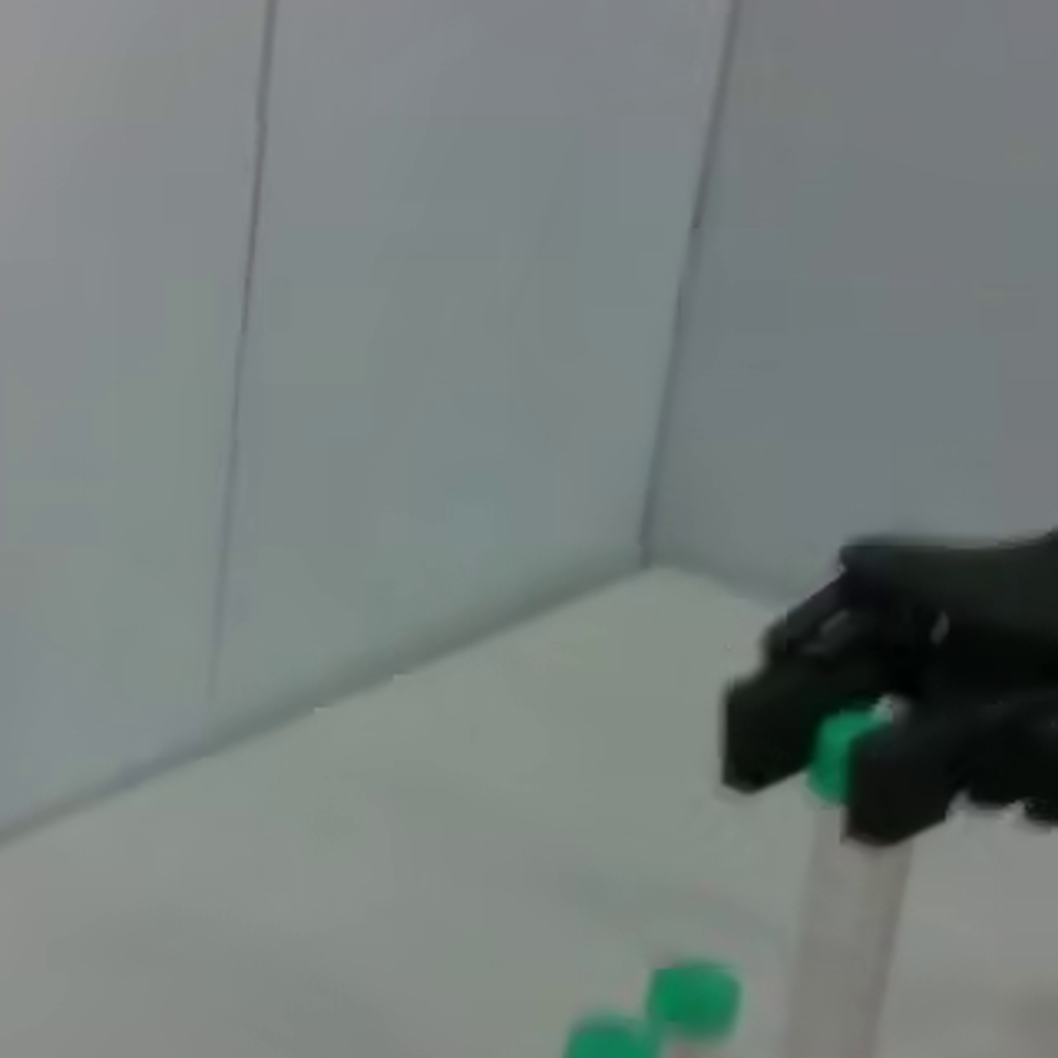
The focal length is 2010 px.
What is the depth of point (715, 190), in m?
1.04
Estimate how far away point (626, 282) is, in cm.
100.4
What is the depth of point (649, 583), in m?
1.09
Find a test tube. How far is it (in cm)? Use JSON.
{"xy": [861, 884], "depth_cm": 45.8}
